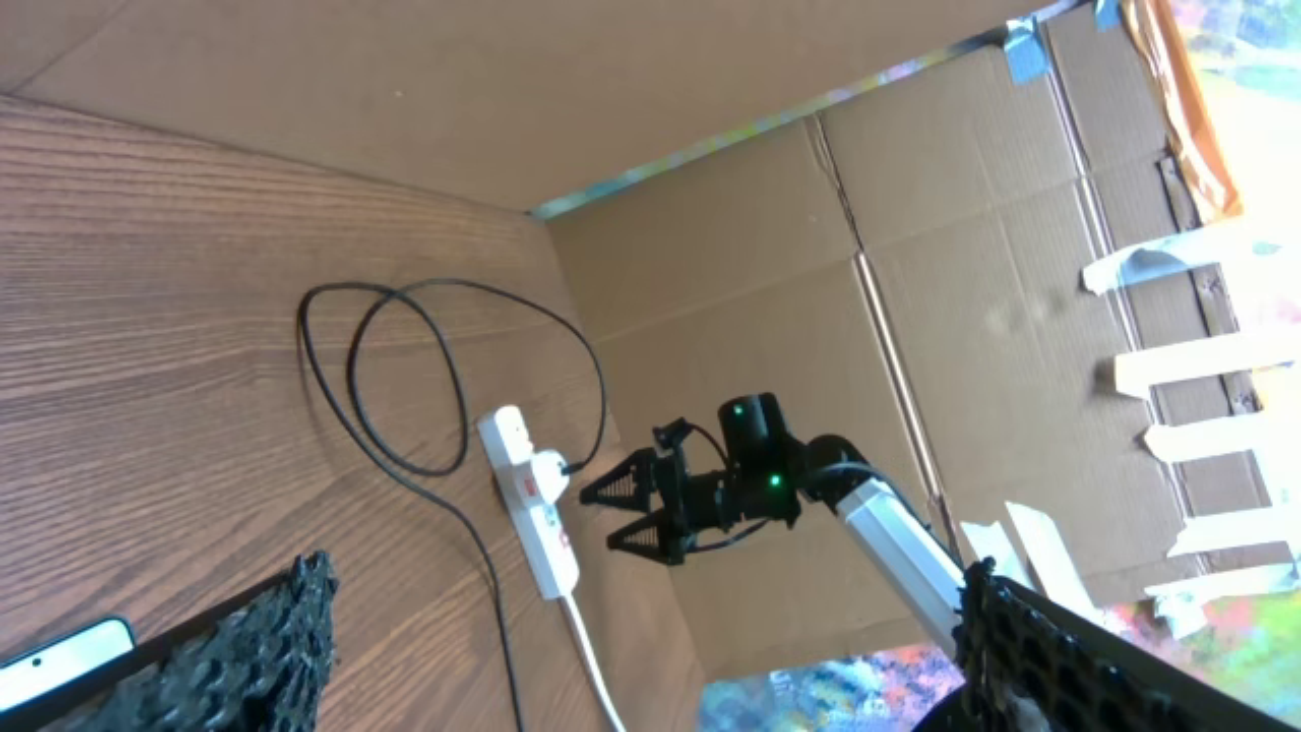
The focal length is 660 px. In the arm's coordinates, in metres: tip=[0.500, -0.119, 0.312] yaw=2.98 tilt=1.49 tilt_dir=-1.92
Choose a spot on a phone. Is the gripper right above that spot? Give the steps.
Phone: at (74, 653)
Going straight down, the gripper lands: left of the picture
Gap right in the picture ≈ 0.072 m
Gap up in the picture ≈ 0.096 m
Picture right, in the arm's axes = (cos(yaw), sin(yaw)) = (cos(2.98), sin(2.98)) = (-0.987, 0.161)
Picture up, in the arm's axes = (-sin(yaw), cos(yaw)) = (-0.161, -0.987)
Move = gap right × picture right + gap up × picture up = 0.072 × (-0.987, 0.161) + 0.096 × (-0.161, -0.987) = (-0.087, -0.083) m
Target = tip + move = (0.500, -0.119) + (-0.087, -0.083) = (0.413, -0.202) m
Length of the move = √((-0.087)² + (-0.083)²) = 0.120 m
Lined up (within 0.02 m)? 0.120 ≥ 0.02, so no
